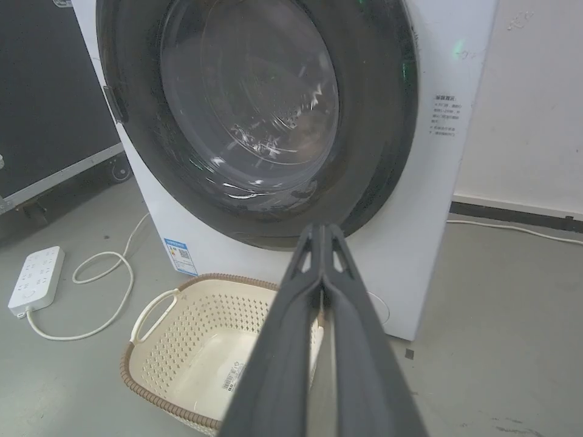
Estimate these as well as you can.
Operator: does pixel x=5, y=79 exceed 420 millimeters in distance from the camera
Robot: yes
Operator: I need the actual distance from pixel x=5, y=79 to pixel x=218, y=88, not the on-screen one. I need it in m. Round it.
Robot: 0.84 meters
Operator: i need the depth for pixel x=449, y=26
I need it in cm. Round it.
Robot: 28 centimeters
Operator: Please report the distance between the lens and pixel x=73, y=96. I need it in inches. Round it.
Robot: 42 inches
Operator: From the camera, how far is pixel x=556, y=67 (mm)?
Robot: 637 millimeters
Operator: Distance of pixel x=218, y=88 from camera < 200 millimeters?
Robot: no
